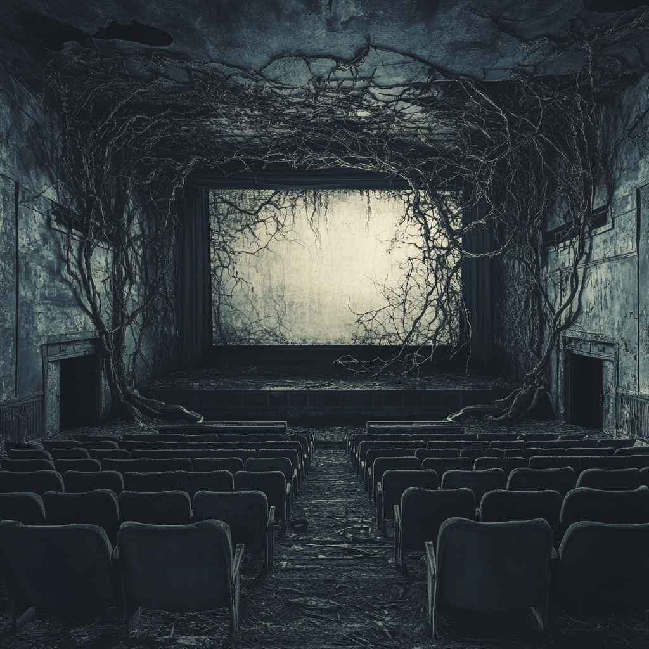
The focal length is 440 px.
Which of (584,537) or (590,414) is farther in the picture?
(590,414)

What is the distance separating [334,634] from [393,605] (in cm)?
38

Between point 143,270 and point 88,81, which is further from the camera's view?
point 143,270

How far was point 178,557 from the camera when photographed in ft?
6.42

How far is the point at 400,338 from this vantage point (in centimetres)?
1048

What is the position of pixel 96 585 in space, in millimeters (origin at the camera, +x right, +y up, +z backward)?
(-1058, -1208, -2047)

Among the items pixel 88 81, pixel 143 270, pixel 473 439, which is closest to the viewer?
pixel 473 439

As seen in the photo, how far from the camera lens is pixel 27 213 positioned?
5.98 meters

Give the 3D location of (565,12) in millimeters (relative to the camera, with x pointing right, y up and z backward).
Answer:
(2636, 3421, -4844)

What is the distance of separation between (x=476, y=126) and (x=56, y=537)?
26.0 ft

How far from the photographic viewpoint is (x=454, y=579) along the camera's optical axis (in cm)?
199

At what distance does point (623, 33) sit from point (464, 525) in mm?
5921

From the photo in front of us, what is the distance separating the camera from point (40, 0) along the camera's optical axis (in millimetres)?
4668

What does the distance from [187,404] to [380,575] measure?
257 inches

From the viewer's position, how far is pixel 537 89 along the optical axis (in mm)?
6465

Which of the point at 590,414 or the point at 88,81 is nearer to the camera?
the point at 88,81

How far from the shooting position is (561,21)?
4988 millimetres

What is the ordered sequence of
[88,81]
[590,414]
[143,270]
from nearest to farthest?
[88,81]
[590,414]
[143,270]

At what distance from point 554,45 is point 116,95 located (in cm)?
619

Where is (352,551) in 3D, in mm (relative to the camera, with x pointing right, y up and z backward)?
(183, -1472, -2863)

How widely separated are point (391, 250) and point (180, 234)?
16.7 ft

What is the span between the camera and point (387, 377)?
9773mm

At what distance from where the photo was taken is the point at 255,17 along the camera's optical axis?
4930 mm
